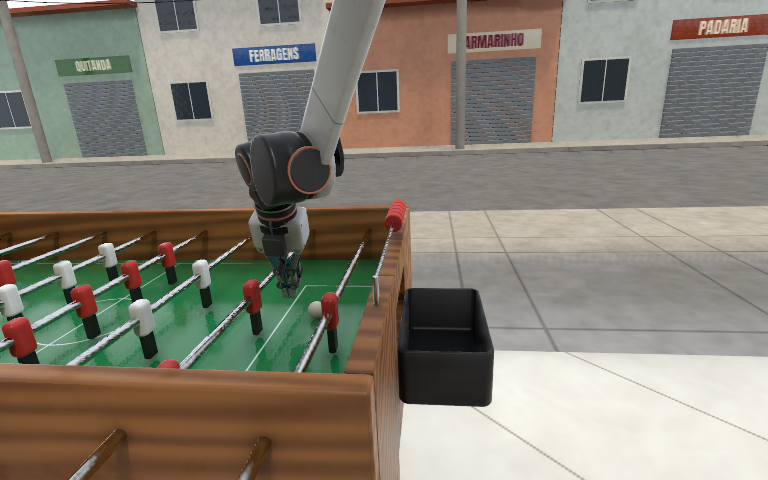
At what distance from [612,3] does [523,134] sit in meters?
3.98

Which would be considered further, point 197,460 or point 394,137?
point 394,137

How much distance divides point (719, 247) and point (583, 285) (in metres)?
1.46

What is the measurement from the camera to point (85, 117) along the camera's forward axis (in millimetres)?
13645

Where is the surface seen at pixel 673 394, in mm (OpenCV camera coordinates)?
(1162, 620, 1646)

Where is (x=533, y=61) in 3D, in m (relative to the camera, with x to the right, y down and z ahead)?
(4.260, -5.086, 11.688)

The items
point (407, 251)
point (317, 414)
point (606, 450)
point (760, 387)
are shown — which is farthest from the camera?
point (760, 387)

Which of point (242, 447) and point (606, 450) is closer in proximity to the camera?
point (242, 447)

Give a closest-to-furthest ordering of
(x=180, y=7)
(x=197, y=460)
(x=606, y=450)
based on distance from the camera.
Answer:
(x=197, y=460), (x=606, y=450), (x=180, y=7)

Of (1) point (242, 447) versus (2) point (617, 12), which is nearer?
(1) point (242, 447)

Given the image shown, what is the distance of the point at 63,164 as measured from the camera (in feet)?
41.19

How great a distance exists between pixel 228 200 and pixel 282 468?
21.806ft

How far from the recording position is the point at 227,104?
42.802ft

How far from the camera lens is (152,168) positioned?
11.30 metres

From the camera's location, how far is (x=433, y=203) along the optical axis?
5.72 meters

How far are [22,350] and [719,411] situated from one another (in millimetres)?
2087

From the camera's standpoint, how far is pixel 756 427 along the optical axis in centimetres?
146.6

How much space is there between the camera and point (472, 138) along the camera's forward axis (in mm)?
12509

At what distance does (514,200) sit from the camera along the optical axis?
5.68 m

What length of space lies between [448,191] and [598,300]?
13.780ft

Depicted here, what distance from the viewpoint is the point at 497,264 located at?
3.06 meters

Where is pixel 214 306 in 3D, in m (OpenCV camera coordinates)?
(-0.356, 0.140, 0.861)

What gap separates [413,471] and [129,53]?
1557.3 centimetres
